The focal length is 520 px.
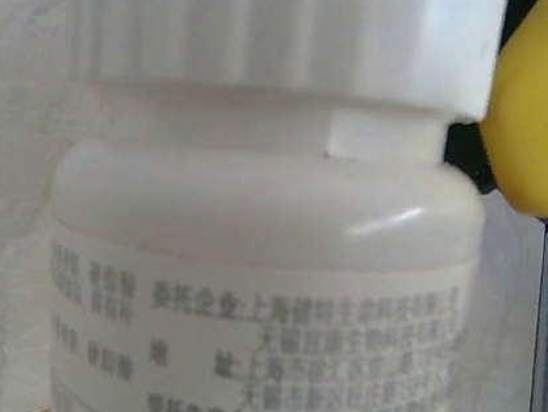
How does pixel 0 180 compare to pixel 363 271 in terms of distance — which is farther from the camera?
pixel 0 180

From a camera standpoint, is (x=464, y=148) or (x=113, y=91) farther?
(x=464, y=148)

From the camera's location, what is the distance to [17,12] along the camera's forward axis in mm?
421

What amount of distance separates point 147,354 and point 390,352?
0.90 inches

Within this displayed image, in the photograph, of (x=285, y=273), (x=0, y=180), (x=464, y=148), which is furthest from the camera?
(x=0, y=180)

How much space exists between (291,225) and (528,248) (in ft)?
1.872

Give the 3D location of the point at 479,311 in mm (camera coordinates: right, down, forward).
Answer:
(173, 90, 451)

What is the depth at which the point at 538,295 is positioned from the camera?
50.7 centimetres

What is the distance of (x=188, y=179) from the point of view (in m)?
0.047

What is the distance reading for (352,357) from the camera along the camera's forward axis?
0.047m

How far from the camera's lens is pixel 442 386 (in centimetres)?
5.5

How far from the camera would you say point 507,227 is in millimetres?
557

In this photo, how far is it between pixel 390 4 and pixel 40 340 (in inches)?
10.89

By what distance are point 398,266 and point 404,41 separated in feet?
0.066

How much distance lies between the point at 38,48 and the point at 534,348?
48.7 centimetres

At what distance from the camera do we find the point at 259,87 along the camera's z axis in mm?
47

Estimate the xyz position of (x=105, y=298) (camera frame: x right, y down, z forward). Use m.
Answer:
(-0.016, 0.009, 0.049)

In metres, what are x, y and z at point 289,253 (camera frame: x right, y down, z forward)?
(0.001, 0.004, 0.045)

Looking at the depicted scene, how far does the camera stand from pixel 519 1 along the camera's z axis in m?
0.125

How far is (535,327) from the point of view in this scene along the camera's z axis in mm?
474

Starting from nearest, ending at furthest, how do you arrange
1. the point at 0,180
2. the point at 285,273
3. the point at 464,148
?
the point at 285,273
the point at 464,148
the point at 0,180

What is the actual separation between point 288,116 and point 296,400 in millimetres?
26
